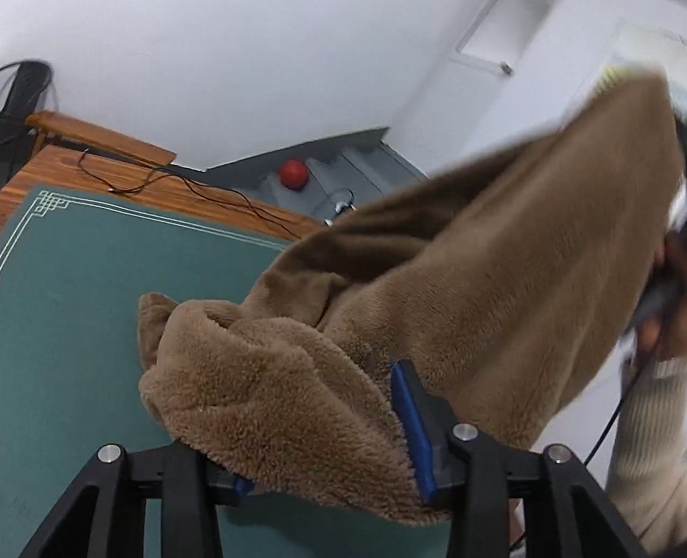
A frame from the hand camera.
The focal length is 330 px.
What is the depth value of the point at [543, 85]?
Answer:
I'd estimate 1276 mm.
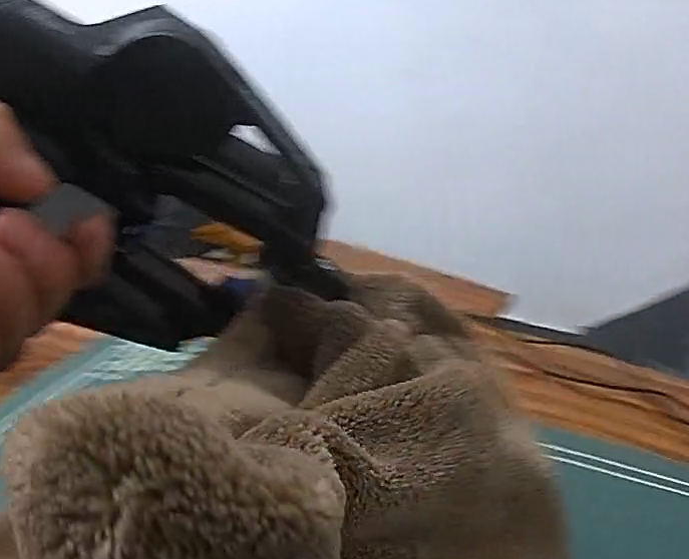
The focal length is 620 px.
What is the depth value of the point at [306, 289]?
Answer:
I'd estimate 232 mm.
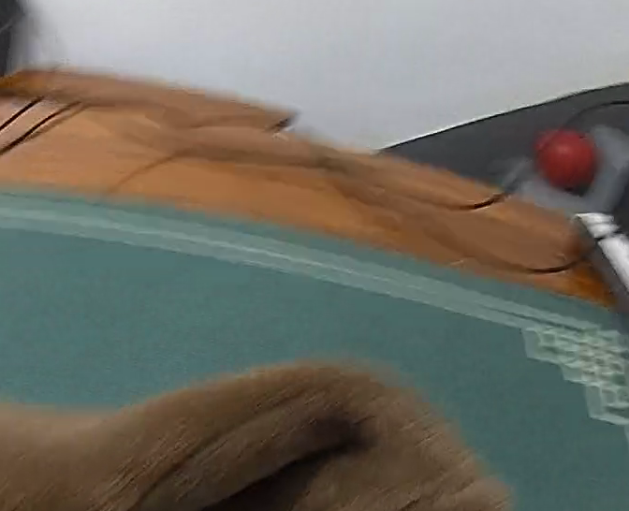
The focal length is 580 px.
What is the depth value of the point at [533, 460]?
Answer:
I'd estimate 260 mm.
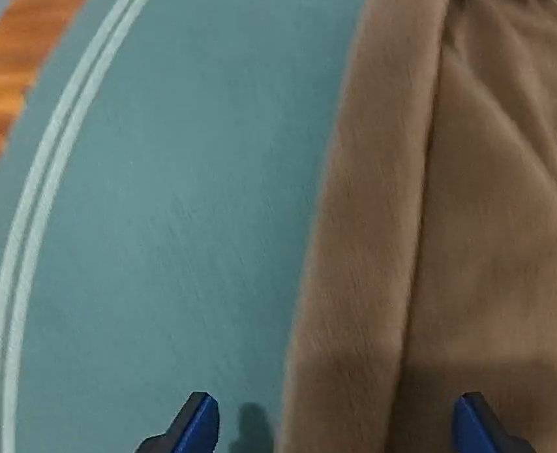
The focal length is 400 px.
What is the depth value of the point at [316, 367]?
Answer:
I'd estimate 111 mm.
